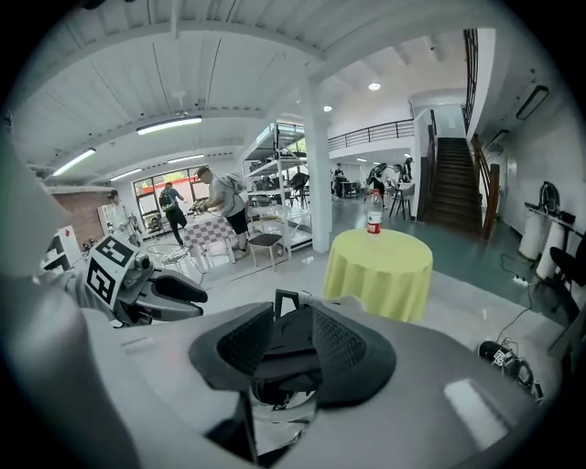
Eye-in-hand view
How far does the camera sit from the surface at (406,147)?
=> 4.11 m
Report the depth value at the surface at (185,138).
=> 2.71 m
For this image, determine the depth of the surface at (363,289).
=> 0.58 m
